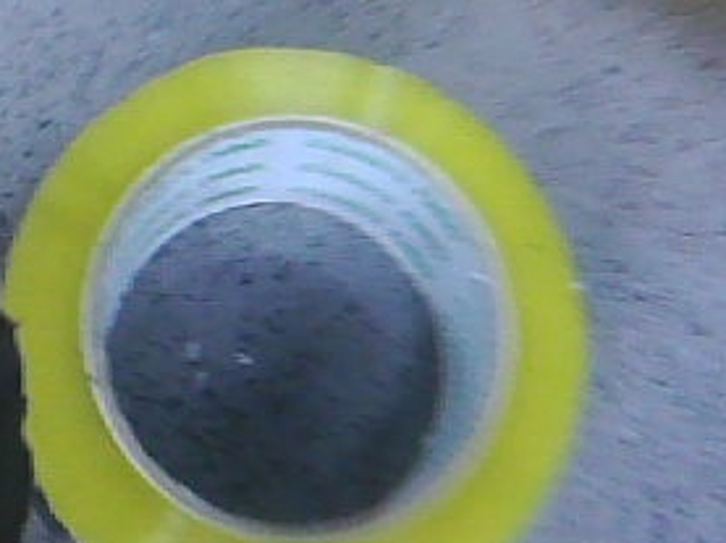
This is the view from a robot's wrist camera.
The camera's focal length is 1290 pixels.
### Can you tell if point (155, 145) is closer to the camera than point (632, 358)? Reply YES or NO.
YES

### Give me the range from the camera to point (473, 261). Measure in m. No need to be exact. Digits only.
0.28

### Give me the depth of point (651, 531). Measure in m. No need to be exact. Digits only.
0.30

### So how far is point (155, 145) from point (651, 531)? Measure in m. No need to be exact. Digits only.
0.14

